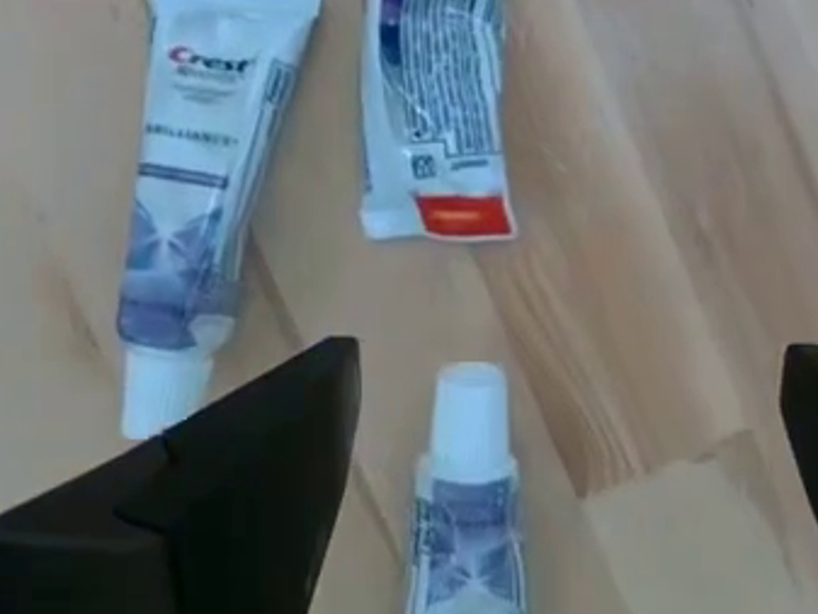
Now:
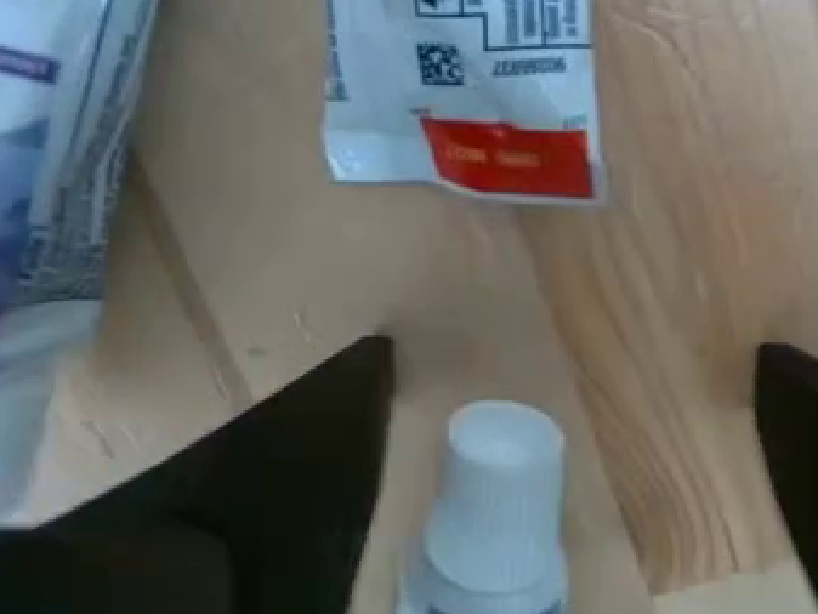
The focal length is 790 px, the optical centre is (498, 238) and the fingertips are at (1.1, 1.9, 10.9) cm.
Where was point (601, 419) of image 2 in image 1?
[534, 377]
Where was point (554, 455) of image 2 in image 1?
[502, 383]
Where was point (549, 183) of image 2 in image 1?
[486, 227]
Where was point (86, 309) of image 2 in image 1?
[228, 321]
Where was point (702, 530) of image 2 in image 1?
[606, 451]
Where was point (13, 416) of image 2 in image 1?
[195, 378]
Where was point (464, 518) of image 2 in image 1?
[451, 422]
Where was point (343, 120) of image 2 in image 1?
[371, 204]
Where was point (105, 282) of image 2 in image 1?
[238, 308]
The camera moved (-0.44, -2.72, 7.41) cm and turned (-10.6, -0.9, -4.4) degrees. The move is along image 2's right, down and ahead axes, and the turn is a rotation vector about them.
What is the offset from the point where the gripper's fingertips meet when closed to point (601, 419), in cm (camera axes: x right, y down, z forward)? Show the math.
Same point in image 1: (534, 377)
Lens distortion: small
With the camera's turn undone = (534, 377) rotated by (10.6, 0.9, 4.4) degrees = (541, 232)
Parallax in y = 232 − 419 = -187 px
Pixels from centre = 232 − 238 = -6 px
Depth = (focal length × move down − pixels from centre × move ahead) ÷ parallax = (790 × (-2.72) − (-6) × 7.41) ÷ (-187) = (-2148.8 − (-44.46)) ÷ (-187) = -2104.34 ÷ (-187) = 11.3 cm
Right of the camera = (x − centre x) × depth ÷ focal length = (601 − 498) × 11.3 ÷ 790 = 1.5 cm
Down from the camera = (y − centre y) × depth ÷ focal length = (419 − 238) × 11.3 ÷ 790 = 2.6 cm
From the fingertips = (right, down, depth) − fingertips = (1.5, 2.6, 11.3) − (1.1, 1.9, 10.9) = (0.4, 0.7, 0.4) cm
Between the fingers? yes
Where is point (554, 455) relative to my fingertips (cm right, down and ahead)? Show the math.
Same point in image 1: (502, 383)
Lens distortion: small
With the camera's turn undone = (502, 383) rotated by (10.6, 0.9, 4.4) degrees = (509, 236)
Parallax in y = 236 − 455 = -219 px
Pixels from centre = 236 − 238 = -2 px
Depth = (focal length × move down − pixels from centre × move ahead) ÷ parallax = (790 × (-2.72) − (-2) × 7.41) ÷ (-219) = (-2148.8 − (-14.82)) ÷ (-219) = -2133.98 ÷ (-219) = 9.7 cm
Right of the camera = (x − centre x) × depth ÷ focal length = (554 − 498) × 9.7 ÷ 790 = 0.7 cm
Down from the camera = (y − centre y) × depth ÷ focal length = (455 − 238) × 9.7 ÷ 790 = 2.7 cm
From the fingertips = (right, down, depth) − fingertips = (0.7, 2.7, 9.7) − (1.1, 1.9, 10.9) = (-0.4, 0.8, -1.2) cm
Between the fingers? yes
